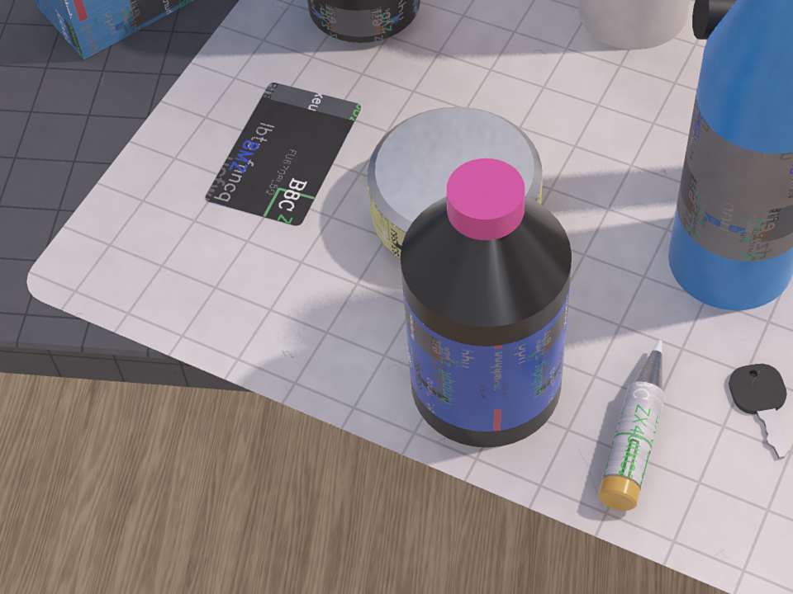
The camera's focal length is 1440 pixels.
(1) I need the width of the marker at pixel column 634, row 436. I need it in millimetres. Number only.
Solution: 17
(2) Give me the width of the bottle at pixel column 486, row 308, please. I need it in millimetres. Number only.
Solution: 67
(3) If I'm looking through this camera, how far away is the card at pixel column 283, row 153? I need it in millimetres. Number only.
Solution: 749
